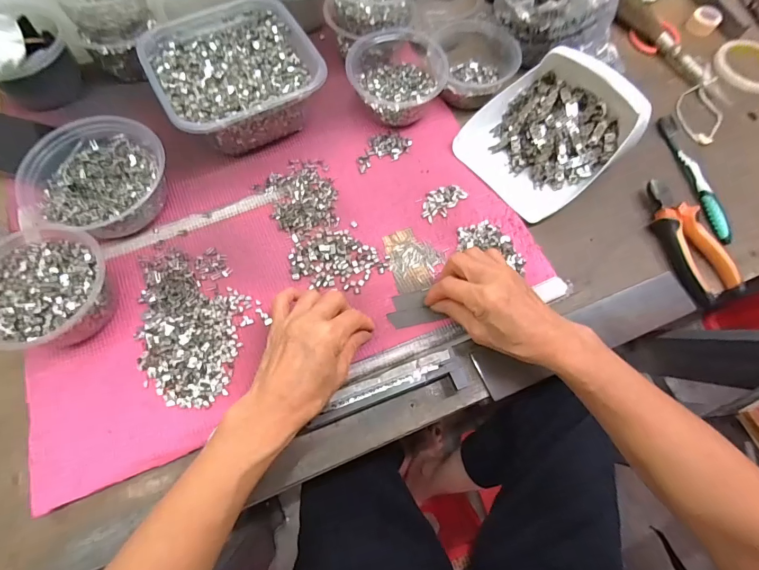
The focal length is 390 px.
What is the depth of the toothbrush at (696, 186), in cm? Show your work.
Opposite edges: (661, 117), (730, 243)
True size across the view ≈ 17.8 cm
Size in the image = sqrt((730 - 661)^2 + (243 - 117)^2) = 144 px
Depth = focal length * true size / size in the image = 390 * 17.8 / 144 = 48.2 cm
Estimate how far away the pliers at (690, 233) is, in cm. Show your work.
Opposite edges: (648, 181), (722, 296)
True size across the view ≈ 15.5 cm
Size in the image = sqrt((722 - 648)^2 + (296 - 181)^2) = 137 px
Depth = focal length * true size / size in the image = 390 * 15.5 / 137 = 44.1 cm
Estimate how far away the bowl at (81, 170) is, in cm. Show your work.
Opposite edges: (15, 178), (165, 178)
True size across the view ≈ 15.9 cm
Size in the image = 165 - 15 = 150 px
Depth = focal length * true size / size in the image = 390 * 15.9 / 150 = 41.3 cm
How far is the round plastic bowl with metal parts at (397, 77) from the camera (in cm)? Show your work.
Opposite edges: (345, 73), (449, 73)
True size across the view ≈ 12.9 cm
Size in the image = 449 - 345 = 104 px
Depth = focal length * true size / size in the image = 390 * 12.9 / 104 = 48.4 cm
